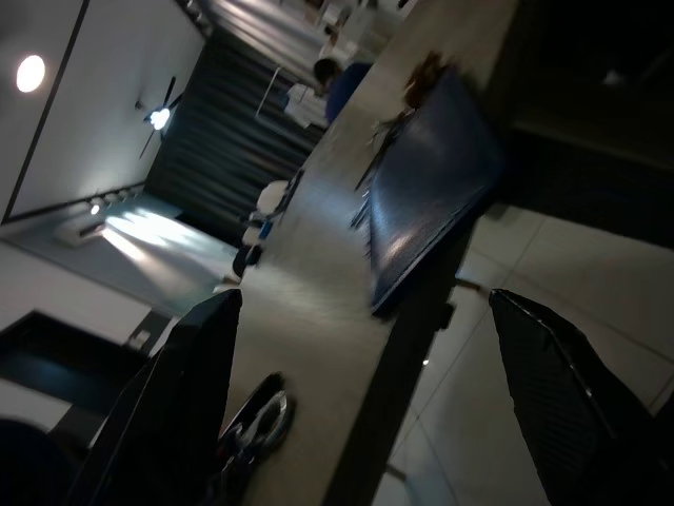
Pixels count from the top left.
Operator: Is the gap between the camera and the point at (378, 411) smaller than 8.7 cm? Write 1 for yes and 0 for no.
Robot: 0
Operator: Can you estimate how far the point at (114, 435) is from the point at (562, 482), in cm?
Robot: Roughly 7.6 cm in a straight line.
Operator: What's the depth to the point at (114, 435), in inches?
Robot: 2.5 in, roughly.
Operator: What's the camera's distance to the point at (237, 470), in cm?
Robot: Maybe 25.4 cm.
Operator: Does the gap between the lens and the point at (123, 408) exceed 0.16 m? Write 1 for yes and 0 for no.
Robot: 0
